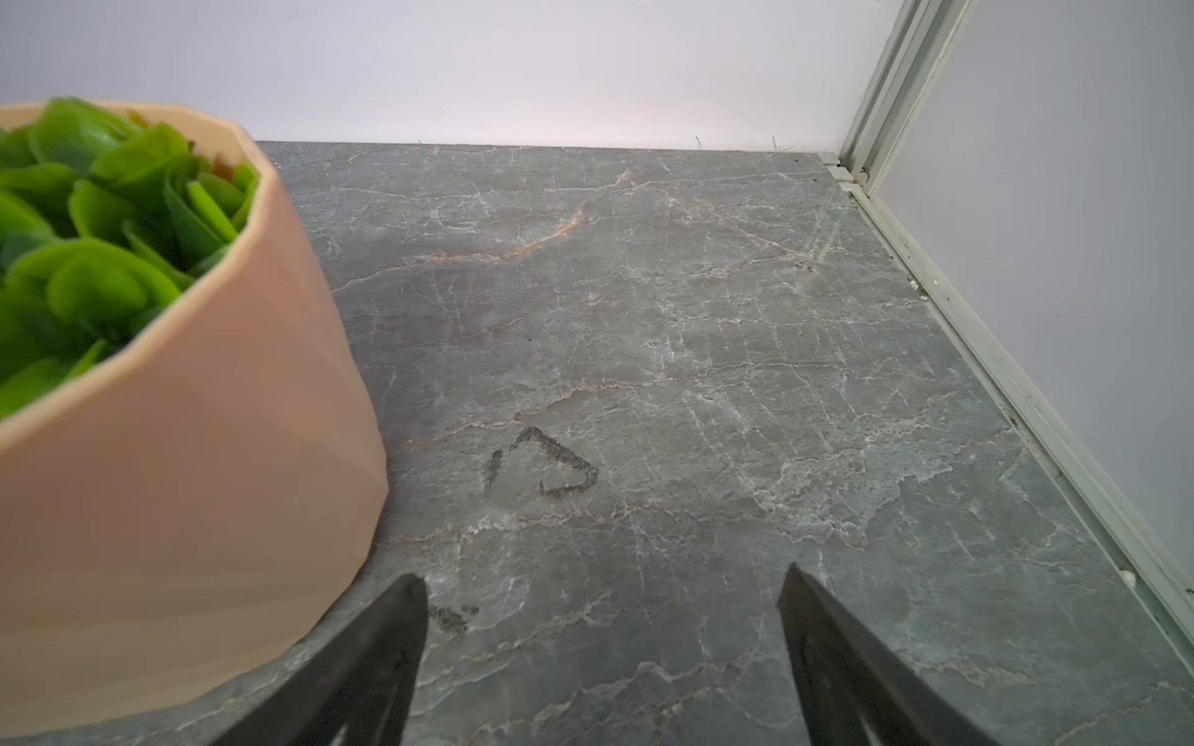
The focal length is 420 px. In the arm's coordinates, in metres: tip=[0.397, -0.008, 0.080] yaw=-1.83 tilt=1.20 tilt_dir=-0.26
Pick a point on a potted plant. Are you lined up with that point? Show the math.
Potted plant: at (193, 483)
Spot straight below the gripper: (600, 658)
Error right in the picture ≈ -0.079 m
Error up in the picture ≈ 0.011 m
Picture right, in the arm's axes = (cos(yaw), sin(yaw)) = (cos(-1.83), sin(-1.83)) = (-0.256, -0.967)
Picture up, in the arm's axes = (-sin(yaw), cos(yaw)) = (0.967, -0.256)
Move = error right * picture right + error up * picture up = -0.079 * (-0.256, -0.967) + 0.011 * (0.967, -0.256) = (0.031, 0.074) m
New position = tip + move = (0.397, -0.008) + (0.031, 0.074) = (0.428, 0.066) m
Length of the move = sqrt(0.031^2 + 0.074^2) = 0.080 m
Lined up (within 0.02 m)? 0.080 >= 0.02, so no
